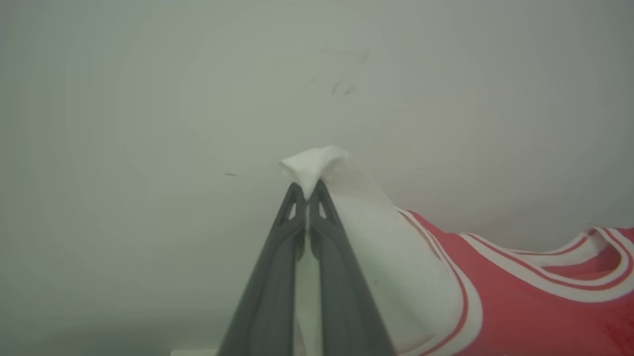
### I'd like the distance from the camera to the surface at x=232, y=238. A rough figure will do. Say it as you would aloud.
Twelve inches.

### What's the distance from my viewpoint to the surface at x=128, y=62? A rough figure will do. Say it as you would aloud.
Nine inches.

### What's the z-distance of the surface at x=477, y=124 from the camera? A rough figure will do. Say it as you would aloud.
Ten inches.

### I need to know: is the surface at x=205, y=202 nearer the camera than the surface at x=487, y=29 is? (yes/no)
No.

